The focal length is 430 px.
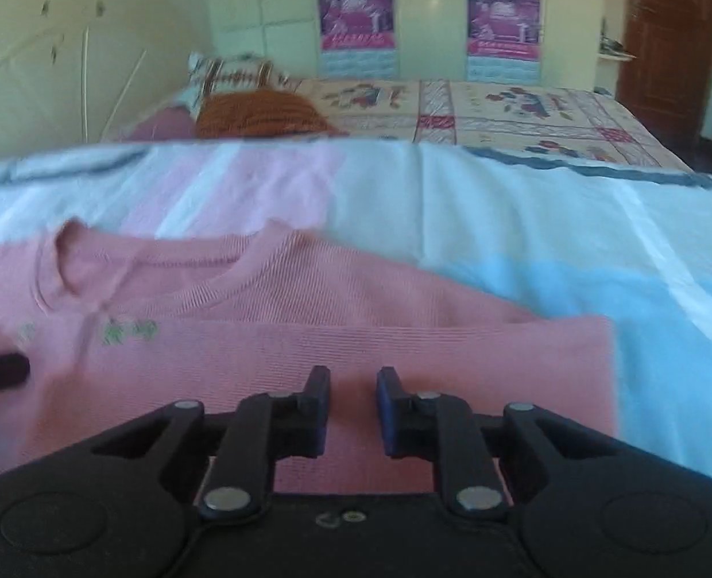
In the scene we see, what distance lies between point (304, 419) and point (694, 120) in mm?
3461

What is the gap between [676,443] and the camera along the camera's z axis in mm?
135

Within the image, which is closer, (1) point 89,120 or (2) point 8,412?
(2) point 8,412

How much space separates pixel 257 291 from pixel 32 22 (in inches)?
51.36

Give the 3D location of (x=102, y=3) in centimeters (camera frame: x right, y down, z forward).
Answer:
(-89.1, -99.2, 104.9)

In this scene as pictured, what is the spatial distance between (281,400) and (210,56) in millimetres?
2317

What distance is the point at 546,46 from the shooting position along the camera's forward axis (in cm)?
177.5

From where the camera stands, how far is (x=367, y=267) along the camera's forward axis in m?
0.221

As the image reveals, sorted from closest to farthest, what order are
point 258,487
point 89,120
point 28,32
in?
point 258,487 → point 28,32 → point 89,120

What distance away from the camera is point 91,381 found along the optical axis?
17.3 centimetres

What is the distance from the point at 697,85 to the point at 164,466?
342.2 cm

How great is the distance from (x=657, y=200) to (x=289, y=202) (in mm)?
280

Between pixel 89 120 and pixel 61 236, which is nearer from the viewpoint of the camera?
pixel 61 236

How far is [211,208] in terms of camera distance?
289 mm

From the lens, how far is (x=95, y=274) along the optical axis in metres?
0.236

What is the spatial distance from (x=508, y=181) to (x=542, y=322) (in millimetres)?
141

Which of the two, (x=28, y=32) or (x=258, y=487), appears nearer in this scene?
(x=258, y=487)

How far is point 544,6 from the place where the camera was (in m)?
1.634

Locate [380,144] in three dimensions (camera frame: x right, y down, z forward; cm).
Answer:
(2.0, -12.0, 34.2)

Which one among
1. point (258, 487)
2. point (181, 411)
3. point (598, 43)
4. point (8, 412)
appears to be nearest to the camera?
point (258, 487)

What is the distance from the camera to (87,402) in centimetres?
16.4

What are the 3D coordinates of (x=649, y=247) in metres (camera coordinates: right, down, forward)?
(0.188, -0.025, 0.227)

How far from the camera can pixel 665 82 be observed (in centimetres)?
207.5
